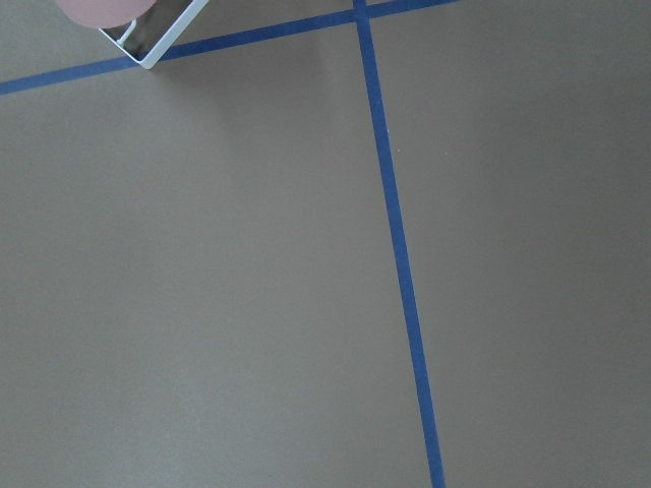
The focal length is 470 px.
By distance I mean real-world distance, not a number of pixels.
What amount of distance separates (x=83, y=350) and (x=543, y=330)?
360mm

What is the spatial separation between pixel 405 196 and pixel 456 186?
0.038m

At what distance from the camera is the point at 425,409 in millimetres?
363

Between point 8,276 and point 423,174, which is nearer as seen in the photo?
point 423,174

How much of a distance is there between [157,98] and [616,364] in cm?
40.3

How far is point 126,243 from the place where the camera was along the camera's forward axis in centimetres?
37.5

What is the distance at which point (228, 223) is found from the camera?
1.207 feet

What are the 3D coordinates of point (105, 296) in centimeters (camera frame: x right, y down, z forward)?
(-17.6, 4.0, 37.8)

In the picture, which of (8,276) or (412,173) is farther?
(8,276)

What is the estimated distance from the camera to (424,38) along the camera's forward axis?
0.351 meters

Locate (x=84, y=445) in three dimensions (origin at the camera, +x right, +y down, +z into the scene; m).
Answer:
(-0.196, 0.162, 0.384)

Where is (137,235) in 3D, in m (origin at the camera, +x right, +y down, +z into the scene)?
(-0.149, -0.009, 0.374)

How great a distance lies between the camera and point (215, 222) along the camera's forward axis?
369 millimetres

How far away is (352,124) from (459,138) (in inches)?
3.16

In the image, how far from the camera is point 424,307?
0.360 m

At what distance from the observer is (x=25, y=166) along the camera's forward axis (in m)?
0.378

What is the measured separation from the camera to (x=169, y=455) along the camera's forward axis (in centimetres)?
37.9

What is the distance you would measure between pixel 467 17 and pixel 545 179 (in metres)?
0.133

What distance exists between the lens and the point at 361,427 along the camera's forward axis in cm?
36.7

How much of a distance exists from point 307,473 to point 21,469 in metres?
0.238
